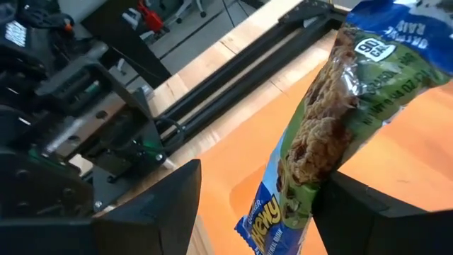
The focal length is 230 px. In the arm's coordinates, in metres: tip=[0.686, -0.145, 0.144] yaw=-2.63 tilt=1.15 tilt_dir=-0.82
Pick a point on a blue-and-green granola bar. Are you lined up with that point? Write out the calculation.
Blue-and-green granola bar: pixel (322, 134)
Spot straight below the gripper: (317, 241)
Gap right in the image ≈ 0.034 m
Gap up in the image ≈ -0.009 m (measured in the arm's xy plane; from this camera angle, the point appears above the landing spot)
Image right, in the arm's axes = (cos(yaw), sin(yaw)) = (cos(-2.63), sin(-2.63)) = (-0.872, -0.490)
Image up, in the arm's axes = (-sin(yaw), cos(yaw)) = (0.490, -0.872)
Move = gap right · image right + gap up · image up = 0.034 · (-0.872, -0.490) + (-0.009) · (0.490, -0.872) = (-0.034, -0.009) m
Target = tip + move = (0.686, -0.145) + (-0.034, -0.009) = (0.652, -0.154) m
Distance to move = √((-0.034)² + (-0.009)²) = 0.035 m
Lined up (within 0.02 m)? 0.035 ≥ 0.02, so no
